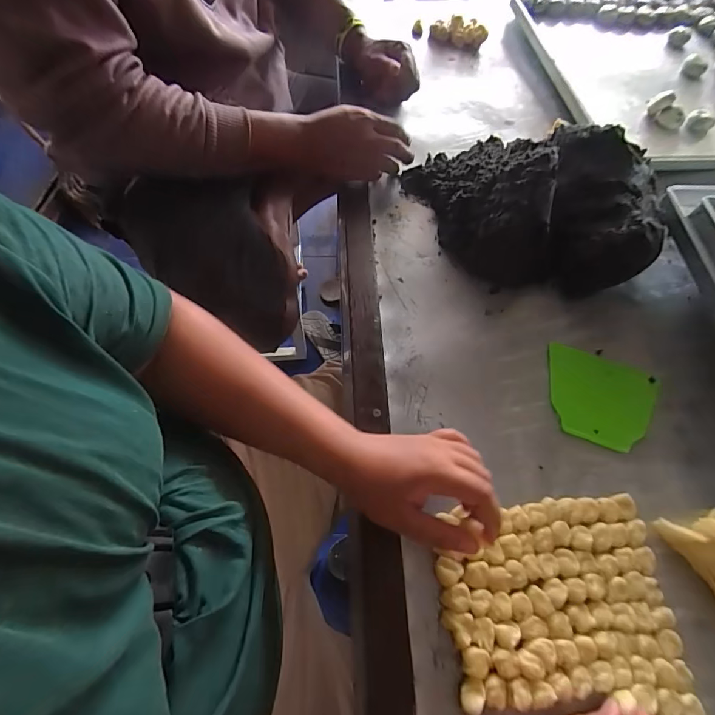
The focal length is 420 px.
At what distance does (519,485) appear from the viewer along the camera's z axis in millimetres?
424

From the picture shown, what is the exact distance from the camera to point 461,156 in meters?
0.591

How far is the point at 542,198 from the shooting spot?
452 mm

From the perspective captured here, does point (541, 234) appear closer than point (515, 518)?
No

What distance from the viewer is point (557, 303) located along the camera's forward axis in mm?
524

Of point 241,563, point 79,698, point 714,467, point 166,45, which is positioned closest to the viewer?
point 79,698

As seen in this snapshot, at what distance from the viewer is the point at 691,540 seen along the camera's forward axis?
0.385 meters

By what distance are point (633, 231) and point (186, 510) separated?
51.8 cm

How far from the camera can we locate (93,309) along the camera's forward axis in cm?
26.8

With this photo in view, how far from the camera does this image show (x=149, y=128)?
1.491 feet

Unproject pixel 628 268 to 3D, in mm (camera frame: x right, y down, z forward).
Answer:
(320, -105, 495)

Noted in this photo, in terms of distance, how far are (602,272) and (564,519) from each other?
29.1 cm

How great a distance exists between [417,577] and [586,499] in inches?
7.22

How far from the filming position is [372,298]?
512 millimetres

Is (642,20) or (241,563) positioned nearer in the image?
(241,563)

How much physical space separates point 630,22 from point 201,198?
878 mm

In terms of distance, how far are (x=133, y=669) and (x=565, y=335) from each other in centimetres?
49.7

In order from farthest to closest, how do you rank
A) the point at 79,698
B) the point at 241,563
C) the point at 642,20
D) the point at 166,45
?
the point at 642,20, the point at 166,45, the point at 241,563, the point at 79,698

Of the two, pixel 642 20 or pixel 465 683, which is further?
pixel 642 20

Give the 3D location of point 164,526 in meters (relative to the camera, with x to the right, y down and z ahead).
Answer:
(-0.137, 0.120, 0.297)

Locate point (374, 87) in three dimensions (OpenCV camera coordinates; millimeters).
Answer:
(26, -427, 661)

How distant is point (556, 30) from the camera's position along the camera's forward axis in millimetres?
796

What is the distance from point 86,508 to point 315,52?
0.845 meters
